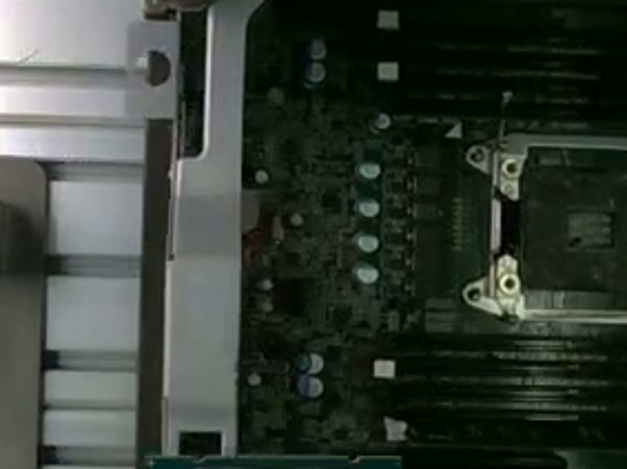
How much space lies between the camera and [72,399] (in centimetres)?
35.9

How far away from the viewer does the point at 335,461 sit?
0.16m

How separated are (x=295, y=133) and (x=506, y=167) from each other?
8.5 centimetres

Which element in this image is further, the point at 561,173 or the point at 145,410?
the point at 561,173

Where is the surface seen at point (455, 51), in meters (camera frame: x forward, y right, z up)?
(0.363, 0.056, 0.074)

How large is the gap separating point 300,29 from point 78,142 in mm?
103

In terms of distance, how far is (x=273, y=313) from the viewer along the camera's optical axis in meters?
0.35

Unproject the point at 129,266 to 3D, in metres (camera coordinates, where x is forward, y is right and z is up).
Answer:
(0.364, -0.077, -0.013)

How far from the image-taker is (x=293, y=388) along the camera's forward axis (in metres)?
0.35

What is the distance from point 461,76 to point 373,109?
1.51 inches

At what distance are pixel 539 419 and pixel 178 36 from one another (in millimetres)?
229

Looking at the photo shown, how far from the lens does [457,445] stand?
35.7 cm

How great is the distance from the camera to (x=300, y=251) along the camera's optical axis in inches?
13.92

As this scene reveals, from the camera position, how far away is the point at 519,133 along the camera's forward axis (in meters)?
0.37

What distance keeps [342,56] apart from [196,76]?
150 mm

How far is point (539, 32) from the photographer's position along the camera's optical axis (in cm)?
36.8

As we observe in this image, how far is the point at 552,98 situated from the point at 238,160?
0.19m

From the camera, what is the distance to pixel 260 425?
13.73 inches

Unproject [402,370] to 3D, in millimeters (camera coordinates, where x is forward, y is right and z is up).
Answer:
(354, 34, -54)
